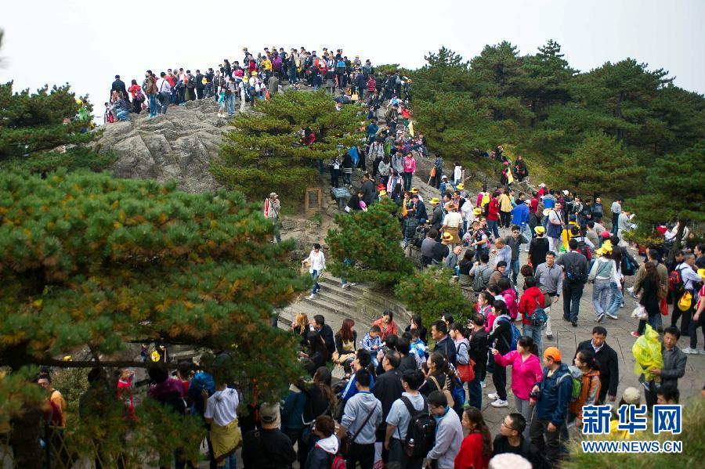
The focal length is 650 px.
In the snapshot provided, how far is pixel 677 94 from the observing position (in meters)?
35.5

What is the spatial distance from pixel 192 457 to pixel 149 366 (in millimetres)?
1088

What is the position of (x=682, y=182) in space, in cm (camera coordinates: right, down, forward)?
(716, -112, 1416)

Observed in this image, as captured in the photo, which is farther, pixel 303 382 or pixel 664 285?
pixel 664 285

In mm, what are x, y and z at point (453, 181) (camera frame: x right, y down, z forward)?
(3968, -2084, 25562)

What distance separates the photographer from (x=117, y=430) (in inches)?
251

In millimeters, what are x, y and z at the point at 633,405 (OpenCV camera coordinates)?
(2850, 1741, 6633)

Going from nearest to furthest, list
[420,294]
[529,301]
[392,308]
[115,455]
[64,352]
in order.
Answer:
1. [64,352]
2. [115,455]
3. [529,301]
4. [420,294]
5. [392,308]

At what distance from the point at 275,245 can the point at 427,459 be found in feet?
9.71

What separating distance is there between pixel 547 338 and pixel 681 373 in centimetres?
416

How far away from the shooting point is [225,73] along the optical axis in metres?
30.2

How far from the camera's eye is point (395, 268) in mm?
15336

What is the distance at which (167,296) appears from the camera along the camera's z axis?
20.8 feet

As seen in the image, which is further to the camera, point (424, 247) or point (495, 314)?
point (424, 247)

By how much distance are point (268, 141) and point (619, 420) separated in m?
17.3

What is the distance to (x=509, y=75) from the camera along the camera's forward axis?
120 ft

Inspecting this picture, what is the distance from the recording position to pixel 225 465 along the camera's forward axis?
8297mm

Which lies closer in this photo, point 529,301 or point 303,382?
point 303,382

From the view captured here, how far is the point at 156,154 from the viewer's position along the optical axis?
2534cm

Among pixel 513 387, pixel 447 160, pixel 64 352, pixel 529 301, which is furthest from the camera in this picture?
pixel 447 160

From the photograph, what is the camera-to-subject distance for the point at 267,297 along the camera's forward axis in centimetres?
684

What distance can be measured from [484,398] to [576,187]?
20024mm

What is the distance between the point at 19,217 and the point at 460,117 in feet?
82.5
